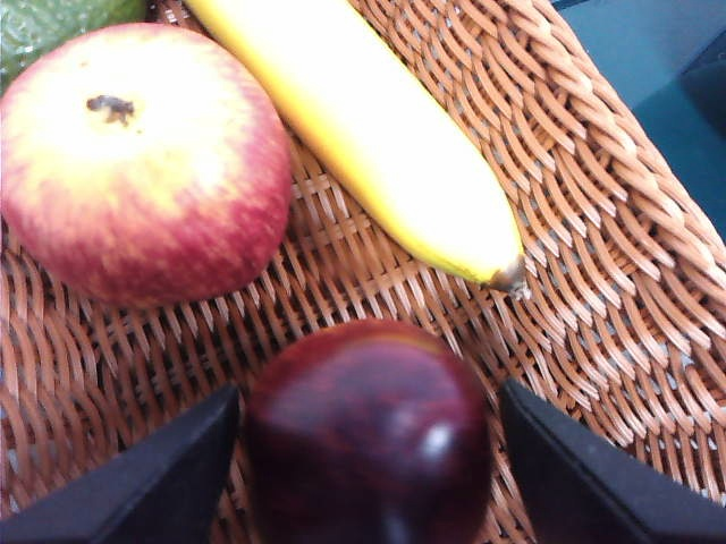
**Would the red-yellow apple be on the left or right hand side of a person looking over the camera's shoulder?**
Left

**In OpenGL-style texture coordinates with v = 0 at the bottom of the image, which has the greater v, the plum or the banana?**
The banana

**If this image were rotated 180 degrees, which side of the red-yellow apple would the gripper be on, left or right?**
Left

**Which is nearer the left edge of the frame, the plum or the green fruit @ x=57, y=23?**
The green fruit

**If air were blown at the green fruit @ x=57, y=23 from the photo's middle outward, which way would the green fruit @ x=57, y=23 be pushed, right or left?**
Left

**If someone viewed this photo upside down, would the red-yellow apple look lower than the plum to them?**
Yes

